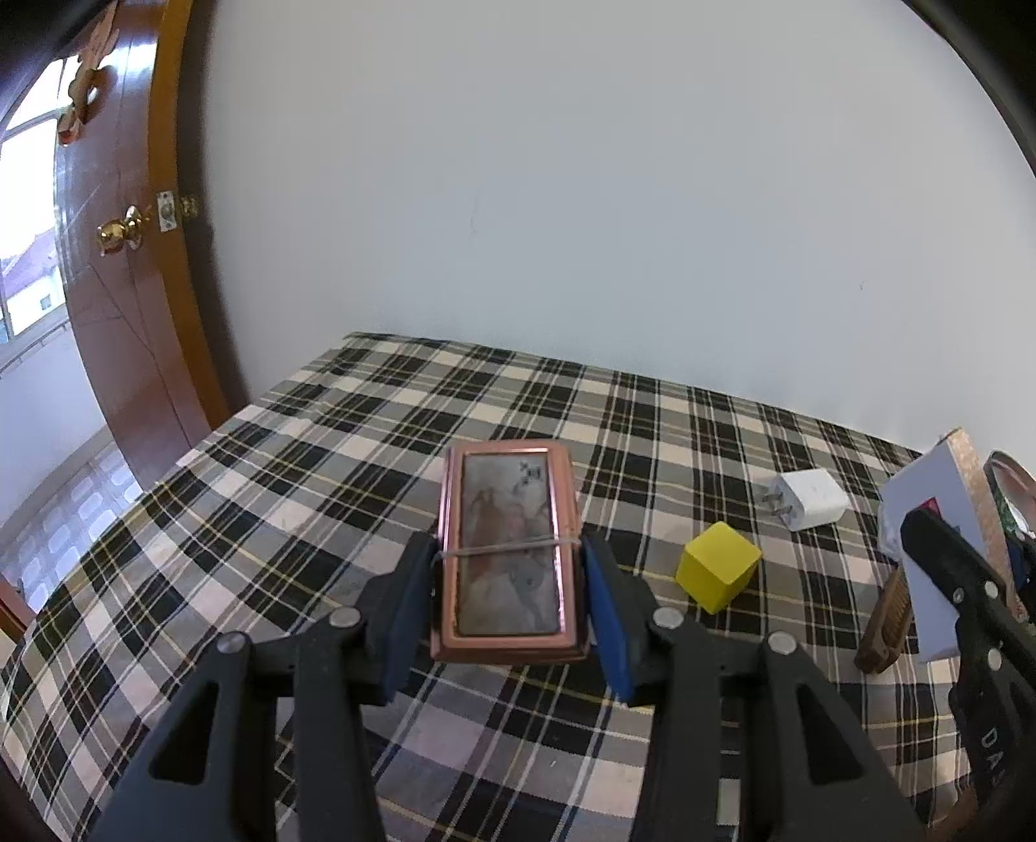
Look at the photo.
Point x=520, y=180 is 0.17 m above the work surface.
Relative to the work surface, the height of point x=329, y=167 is 0.20 m.
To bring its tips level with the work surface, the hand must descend 0.05 m.
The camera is 0.16 m above the work surface.
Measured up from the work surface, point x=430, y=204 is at 0.14 m.
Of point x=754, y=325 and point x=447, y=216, point x=754, y=325 is lower.
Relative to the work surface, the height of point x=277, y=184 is 0.20 m.
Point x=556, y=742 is 0.00 m above the work surface.
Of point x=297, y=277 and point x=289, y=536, point x=297, y=277 is higher.
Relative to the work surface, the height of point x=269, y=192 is 0.19 m.
